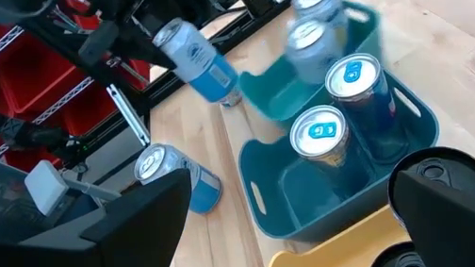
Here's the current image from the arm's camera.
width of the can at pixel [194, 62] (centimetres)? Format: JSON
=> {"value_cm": 6.3}
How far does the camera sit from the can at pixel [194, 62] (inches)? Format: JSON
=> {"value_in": 16.0}
